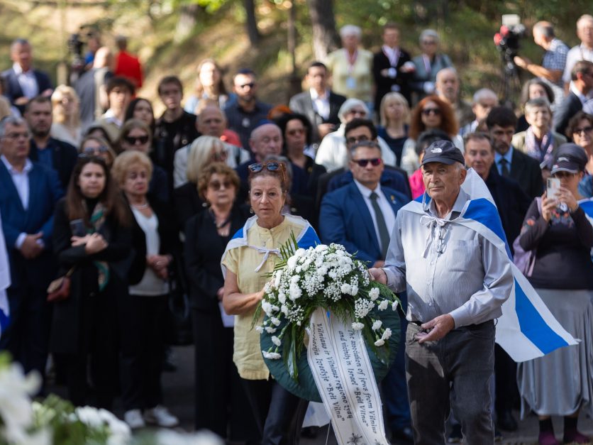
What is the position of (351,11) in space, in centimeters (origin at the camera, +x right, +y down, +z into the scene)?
(106, -405, 3869)

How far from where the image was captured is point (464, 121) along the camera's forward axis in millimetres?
25956

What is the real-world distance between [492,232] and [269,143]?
7309 mm

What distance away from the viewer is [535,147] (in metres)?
20.3

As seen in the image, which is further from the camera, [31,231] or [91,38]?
[91,38]

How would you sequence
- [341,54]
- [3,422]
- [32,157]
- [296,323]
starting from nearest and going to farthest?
1. [3,422]
2. [296,323]
3. [32,157]
4. [341,54]

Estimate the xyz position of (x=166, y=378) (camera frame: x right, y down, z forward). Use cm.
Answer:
(-134, 161, 2076)

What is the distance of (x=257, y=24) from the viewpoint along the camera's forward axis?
46.2 metres

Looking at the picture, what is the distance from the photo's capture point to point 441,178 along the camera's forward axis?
11564mm

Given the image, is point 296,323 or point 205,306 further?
point 205,306

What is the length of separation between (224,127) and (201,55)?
86.5ft

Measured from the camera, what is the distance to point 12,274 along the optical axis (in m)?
17.8

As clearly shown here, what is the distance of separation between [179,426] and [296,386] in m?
6.04

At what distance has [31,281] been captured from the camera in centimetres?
1792

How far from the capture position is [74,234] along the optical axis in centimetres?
1673

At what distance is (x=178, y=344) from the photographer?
17858 mm

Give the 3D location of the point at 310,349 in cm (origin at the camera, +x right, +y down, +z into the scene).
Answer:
(8, 73, 1164)

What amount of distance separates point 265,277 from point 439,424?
1588 millimetres

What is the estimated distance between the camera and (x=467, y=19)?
38036 millimetres

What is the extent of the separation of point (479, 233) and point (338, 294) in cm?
87

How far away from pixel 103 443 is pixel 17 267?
40.7 feet

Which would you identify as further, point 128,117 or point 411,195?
point 128,117

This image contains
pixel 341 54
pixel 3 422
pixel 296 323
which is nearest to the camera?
pixel 3 422
